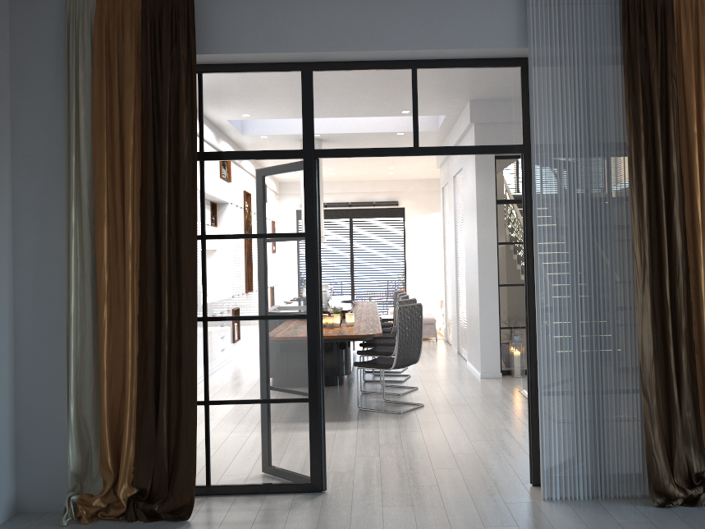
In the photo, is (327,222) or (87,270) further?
(327,222)

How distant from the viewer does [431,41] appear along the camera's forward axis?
4.35m

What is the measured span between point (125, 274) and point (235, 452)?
130 centimetres

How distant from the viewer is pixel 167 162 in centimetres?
425

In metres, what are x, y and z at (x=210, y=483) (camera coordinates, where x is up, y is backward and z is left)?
(-1.37, -4.61, 0.89)

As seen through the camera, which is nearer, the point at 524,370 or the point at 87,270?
the point at 87,270

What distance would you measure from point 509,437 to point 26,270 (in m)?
3.74

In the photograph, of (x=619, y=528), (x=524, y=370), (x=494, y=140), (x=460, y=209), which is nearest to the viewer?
(x=619, y=528)

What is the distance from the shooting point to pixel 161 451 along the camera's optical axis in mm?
4214

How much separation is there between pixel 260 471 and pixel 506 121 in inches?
106

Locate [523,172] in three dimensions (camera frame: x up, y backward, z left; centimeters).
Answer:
(59, -456, -108)

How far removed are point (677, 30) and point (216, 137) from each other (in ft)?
9.48

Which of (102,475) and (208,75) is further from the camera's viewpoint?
(208,75)

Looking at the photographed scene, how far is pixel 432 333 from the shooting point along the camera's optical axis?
1289cm

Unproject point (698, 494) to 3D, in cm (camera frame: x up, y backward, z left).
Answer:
(-131, -412, -198)

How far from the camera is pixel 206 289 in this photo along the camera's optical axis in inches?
181

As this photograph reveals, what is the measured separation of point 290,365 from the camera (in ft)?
15.1

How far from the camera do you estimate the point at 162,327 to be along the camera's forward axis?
13.9 feet

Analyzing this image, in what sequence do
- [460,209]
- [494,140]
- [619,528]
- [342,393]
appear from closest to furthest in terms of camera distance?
[619,528]
[494,140]
[342,393]
[460,209]

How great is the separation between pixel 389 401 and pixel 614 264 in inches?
143

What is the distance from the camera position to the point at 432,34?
14.3ft

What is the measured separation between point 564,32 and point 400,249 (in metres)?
13.0

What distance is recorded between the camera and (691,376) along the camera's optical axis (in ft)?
13.8
